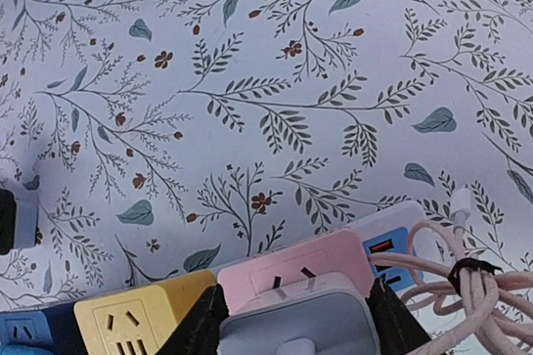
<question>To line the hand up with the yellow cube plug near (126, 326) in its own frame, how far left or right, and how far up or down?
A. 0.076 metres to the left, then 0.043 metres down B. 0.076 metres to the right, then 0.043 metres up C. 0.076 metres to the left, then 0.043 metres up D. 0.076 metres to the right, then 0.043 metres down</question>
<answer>A</answer>
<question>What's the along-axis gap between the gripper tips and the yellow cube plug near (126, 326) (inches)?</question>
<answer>0.3 inches.</answer>
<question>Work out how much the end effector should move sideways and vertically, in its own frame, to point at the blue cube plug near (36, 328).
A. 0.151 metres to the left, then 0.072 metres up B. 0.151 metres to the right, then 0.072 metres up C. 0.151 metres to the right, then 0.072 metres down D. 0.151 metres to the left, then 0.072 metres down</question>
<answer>D</answer>
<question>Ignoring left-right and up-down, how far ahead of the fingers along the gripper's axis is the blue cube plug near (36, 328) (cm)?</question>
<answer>0.7 centimetres.</answer>
